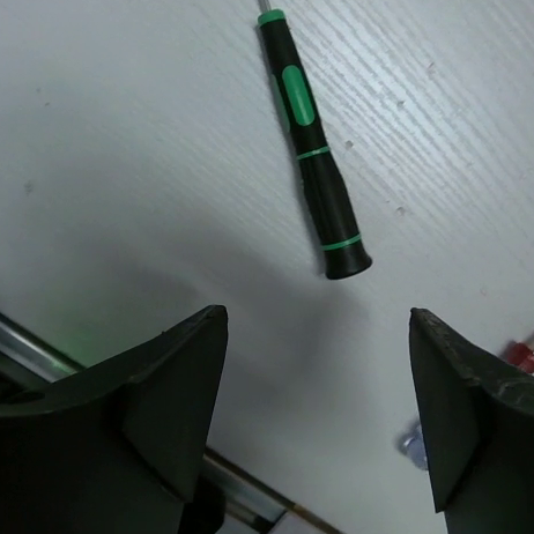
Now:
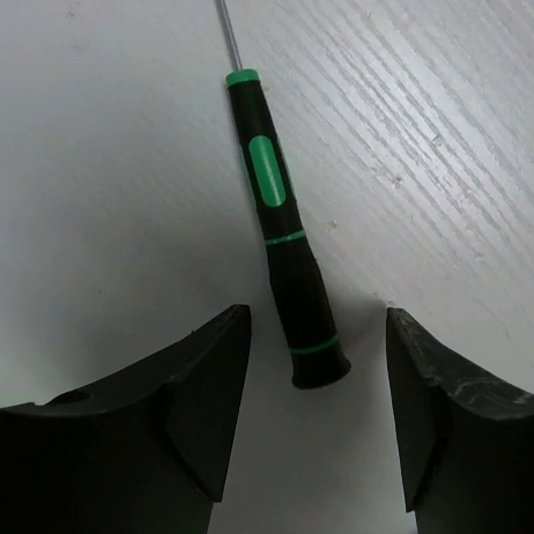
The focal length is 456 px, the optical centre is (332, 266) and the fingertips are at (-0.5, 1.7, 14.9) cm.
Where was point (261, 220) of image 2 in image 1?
[293, 138]
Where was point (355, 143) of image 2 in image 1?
[365, 73]
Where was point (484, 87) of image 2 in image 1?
[468, 20]
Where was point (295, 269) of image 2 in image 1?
[322, 179]
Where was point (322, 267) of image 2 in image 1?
[344, 176]
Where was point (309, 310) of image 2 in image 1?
[336, 212]
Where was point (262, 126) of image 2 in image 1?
[291, 58]
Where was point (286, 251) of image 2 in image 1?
[314, 163]
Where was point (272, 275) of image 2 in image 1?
[304, 184]
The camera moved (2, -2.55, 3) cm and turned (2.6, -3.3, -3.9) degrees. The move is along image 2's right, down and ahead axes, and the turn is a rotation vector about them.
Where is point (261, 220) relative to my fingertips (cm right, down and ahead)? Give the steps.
In image 1: (293, 138)
Lens distortion: small
With the camera's turn undone = (293, 138) rotated by (-2.6, 3.3, 3.9) degrees = (328, 159)
Shift in x = 328 - 261 = 67 px
Pixels from centre = 328 - 332 = -4 px
Depth = (focal length · move right - pixels from centre · move ahead) / shift = (456 · 2 - (-4) · 3) / 67 = (912 - (-12)) / 67 = 924 / 67 = 13.8 cm
Right of the camera = (x - centre x) · depth / focal length = (261 - 332) · 13.8 / 456 = -2.1 cm
Down from the camera = (y - centre y) · depth / focal length = (220 - 266) · 13.8 / 456 = -1.4 cm
From the fingertips = (right, down, depth) - fingertips = (-2.1, -1.4, 13.8) - (-0.5, 1.7, 14.9) = (-1.6, -3.1, -1.1) cm
If I closed now, would that point be between the fingertips? no
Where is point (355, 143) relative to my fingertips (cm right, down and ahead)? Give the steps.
In image 1: (365, 73)
Lens distortion: small
With the camera's turn undone = (365, 73) rotated by (-2.6, 3.3, 3.9) degrees = (403, 99)
Shift in x = 403 - 355 = 48 px
Pixels from centre = 403 - 332 = 71 px
Depth = (focal length · move right - pixels from centre · move ahead) / shift = (456 · 2 - 71 · 3) / 48 = (912 - 213) / 48 = 699 / 48 = 14.6 cm
Right of the camera = (x - centre x) · depth / focal length = (355 - 332) · 14.6 / 456 = 0.7 cm
Down from the camera = (y - centre y) · depth / focal length = (143 - 266) · 14.6 / 456 = -3.9 cm
From the fingertips = (right, down, depth) - fingertips = (0.7, -3.9, 14.6) - (-0.5, 1.7, 14.9) = (1.2, -5.6, -0.3) cm
If I closed now, would that point be between the fingertips? no
